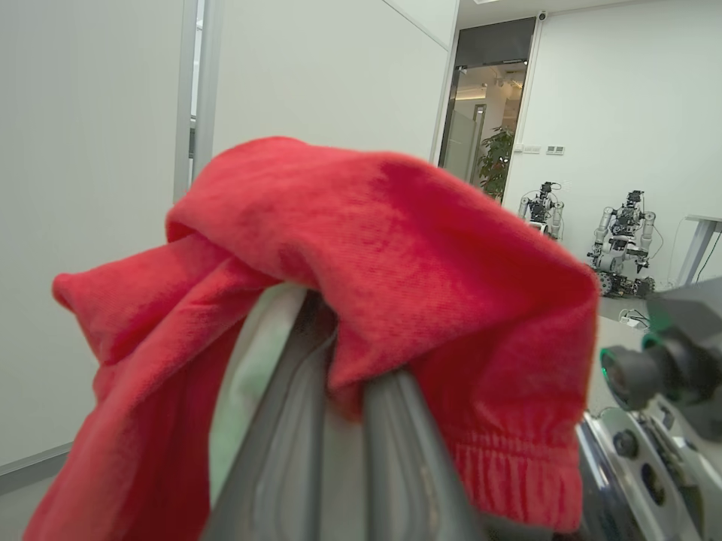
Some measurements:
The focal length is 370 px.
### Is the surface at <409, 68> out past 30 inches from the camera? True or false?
true

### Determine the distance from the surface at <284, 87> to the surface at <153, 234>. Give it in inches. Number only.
19.3

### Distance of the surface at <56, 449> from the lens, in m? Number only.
0.677

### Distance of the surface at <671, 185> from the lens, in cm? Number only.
327.4

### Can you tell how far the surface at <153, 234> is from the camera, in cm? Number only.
73.4

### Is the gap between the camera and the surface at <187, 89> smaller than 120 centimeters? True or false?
true

